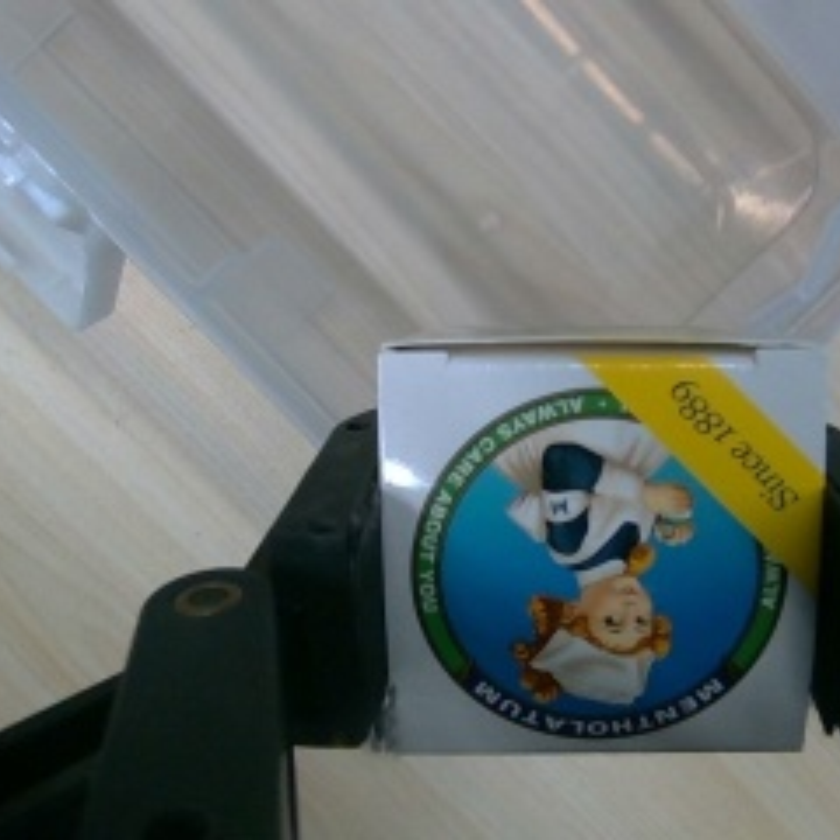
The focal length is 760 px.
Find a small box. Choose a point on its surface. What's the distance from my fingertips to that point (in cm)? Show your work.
Where the fingertips would meet: at (576, 463), depth ≈ 11.2 cm
Small box: at (603, 460), depth ≈ 7.4 cm
Ahead = object depth − fingertip depth = 7.4 − 11.2 = -3.8 cm
Right of the fingertips ≈ 0.0 cm
Down from the fingertips ≈ -0.3 cm
Distance = √(ahead² + right² + down²) = √((-3.8)² + 0.0² + (-0.3)²) = 3.8 cm
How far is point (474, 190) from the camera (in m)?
0.26
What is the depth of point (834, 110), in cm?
26.7
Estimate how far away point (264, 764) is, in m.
0.05
